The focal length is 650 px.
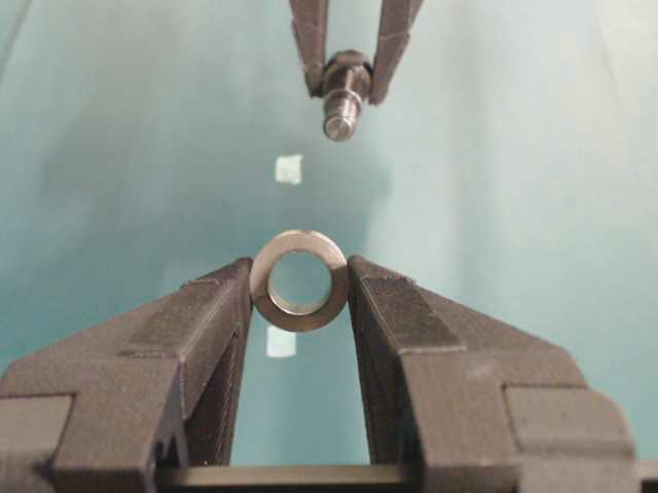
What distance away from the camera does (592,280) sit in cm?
29.8

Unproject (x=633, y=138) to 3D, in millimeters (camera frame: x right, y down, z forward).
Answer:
(168, -55, 346)

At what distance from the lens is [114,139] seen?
0.999 ft

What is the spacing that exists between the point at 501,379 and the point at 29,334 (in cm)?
21.4

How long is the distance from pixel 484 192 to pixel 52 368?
0.258 metres

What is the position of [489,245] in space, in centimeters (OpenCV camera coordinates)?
(7.9, 0.2, 30.1)

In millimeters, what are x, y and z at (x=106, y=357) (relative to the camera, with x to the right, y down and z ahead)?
(-30, 16, 93)

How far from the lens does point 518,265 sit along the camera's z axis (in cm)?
29.7

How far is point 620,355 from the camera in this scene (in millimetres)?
281

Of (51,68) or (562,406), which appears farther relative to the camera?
(51,68)

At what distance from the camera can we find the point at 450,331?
0.105 meters

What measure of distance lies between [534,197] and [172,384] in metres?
0.265

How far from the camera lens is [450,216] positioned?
30.7cm

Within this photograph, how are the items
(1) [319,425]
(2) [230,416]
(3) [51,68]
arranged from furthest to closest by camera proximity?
(3) [51,68]
(1) [319,425]
(2) [230,416]

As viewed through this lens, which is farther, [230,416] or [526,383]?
[230,416]

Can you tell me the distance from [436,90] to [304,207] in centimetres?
10.5

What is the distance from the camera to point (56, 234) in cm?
27.6

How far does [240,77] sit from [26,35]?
0.111m

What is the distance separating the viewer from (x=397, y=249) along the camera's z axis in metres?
0.294

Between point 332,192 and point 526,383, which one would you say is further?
point 332,192

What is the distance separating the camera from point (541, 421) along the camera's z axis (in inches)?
2.96

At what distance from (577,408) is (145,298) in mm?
215

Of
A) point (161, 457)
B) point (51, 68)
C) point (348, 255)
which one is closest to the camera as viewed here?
point (161, 457)
